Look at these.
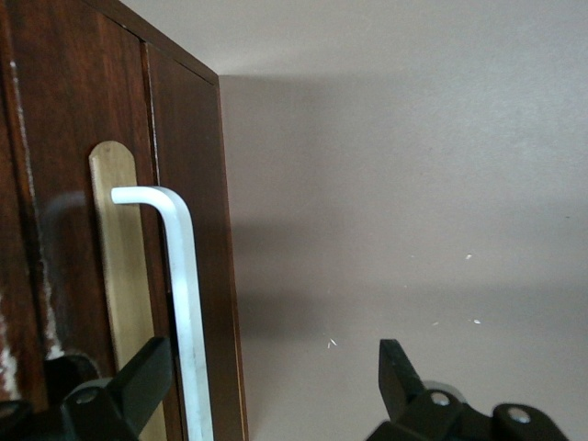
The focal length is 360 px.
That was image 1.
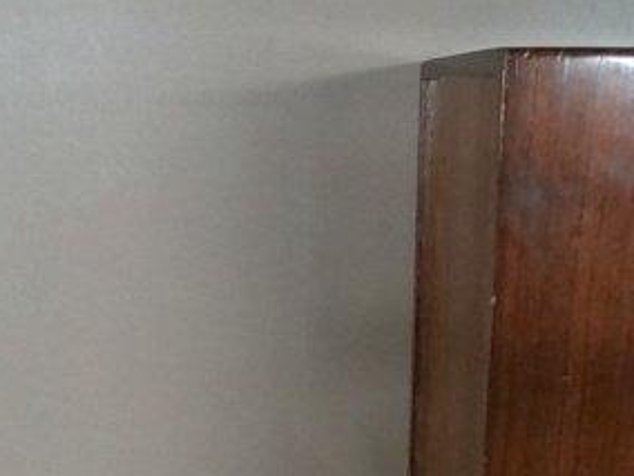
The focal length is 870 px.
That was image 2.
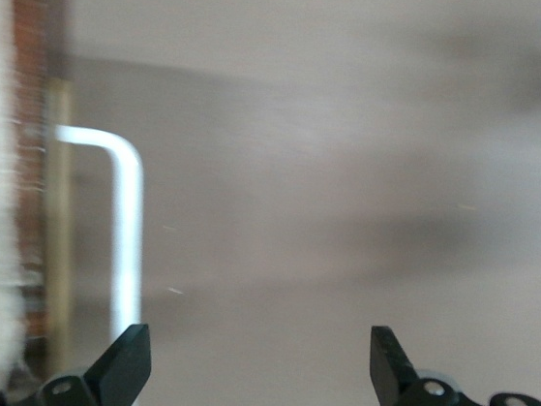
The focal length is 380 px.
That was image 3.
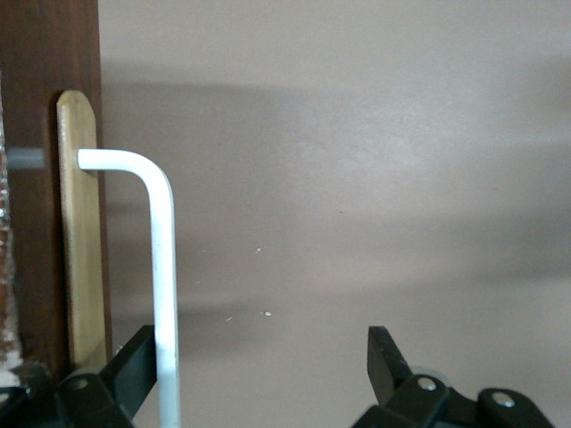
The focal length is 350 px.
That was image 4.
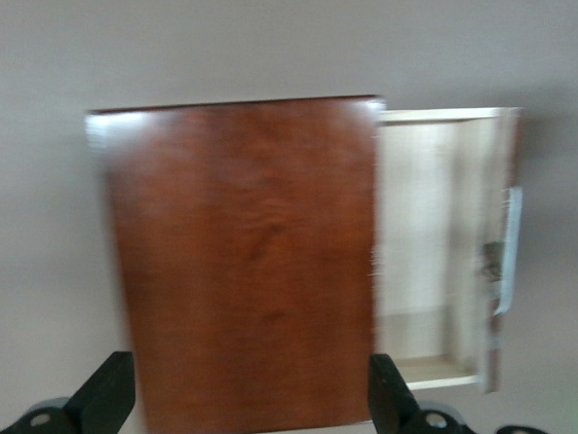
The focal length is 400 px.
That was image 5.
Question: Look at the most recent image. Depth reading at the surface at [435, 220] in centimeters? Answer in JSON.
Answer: {"answer_cm": 50.1}

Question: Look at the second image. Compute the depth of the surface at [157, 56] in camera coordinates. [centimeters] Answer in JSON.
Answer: {"answer_cm": 58.8}

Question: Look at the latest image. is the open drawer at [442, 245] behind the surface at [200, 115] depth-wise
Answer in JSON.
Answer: {"answer": true}

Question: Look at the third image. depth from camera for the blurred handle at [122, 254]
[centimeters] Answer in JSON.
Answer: {"answer_cm": 31.7}

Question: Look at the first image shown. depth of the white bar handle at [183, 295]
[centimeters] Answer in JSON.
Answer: {"answer_cm": 15.6}

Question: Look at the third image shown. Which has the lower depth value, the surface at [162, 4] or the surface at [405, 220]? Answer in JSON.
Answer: {"answer": "surface at [162, 4]"}

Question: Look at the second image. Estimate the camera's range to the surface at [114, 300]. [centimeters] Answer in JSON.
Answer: {"answer_cm": 61.3}

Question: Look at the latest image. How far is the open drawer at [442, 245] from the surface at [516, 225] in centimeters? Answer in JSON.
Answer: {"answer_cm": 20.5}

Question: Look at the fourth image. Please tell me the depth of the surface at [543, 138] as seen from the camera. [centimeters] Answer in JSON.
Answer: {"answer_cm": 31.9}

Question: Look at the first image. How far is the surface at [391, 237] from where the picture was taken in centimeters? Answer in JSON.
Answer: {"answer_cm": 29.6}

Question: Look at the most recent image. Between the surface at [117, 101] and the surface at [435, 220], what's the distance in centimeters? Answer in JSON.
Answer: {"answer_cm": 45.3}

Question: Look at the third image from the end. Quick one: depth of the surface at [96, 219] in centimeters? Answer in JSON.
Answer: {"answer_cm": 31.0}

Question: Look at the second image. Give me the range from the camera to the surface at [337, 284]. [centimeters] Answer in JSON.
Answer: {"answer_cm": 62.0}

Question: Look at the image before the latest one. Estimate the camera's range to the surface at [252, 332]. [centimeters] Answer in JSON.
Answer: {"answer_cm": 29.3}

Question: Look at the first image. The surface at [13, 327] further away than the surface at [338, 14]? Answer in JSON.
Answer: {"answer": false}

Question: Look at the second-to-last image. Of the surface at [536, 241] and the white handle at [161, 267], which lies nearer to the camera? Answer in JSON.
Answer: {"answer": "white handle at [161, 267]"}

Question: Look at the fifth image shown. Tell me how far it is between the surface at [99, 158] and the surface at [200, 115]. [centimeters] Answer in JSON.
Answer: {"answer_cm": 10.0}

